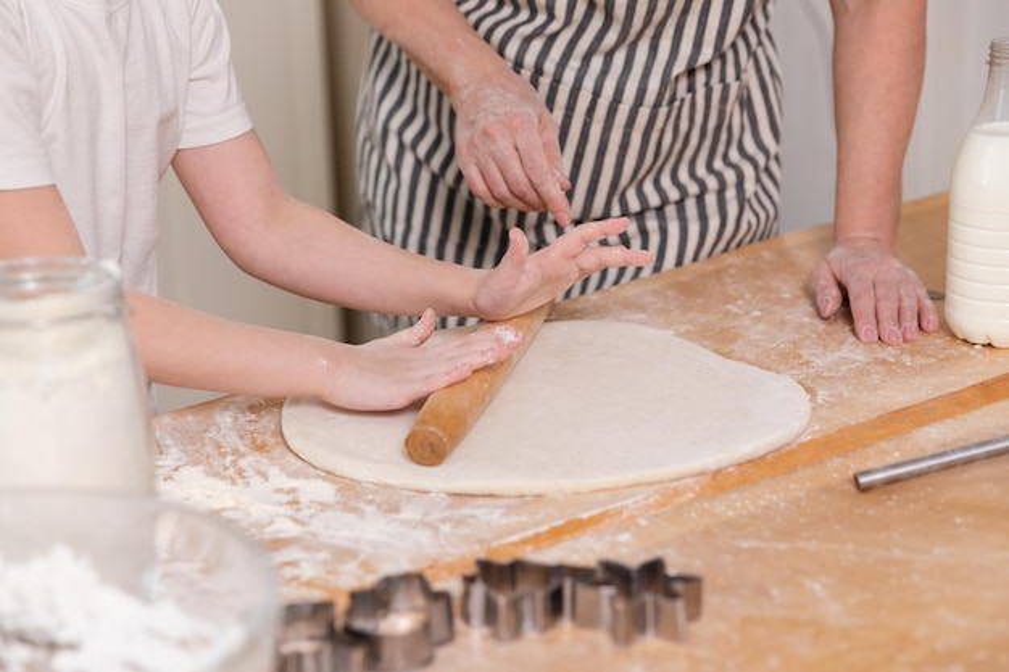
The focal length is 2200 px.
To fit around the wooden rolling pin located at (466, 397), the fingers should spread 0.03 m.
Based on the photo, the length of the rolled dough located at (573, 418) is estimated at 0.38 m.
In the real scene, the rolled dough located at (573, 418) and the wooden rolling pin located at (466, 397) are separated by 0.08 m, point to point.
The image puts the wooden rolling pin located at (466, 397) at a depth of 1.60 m.
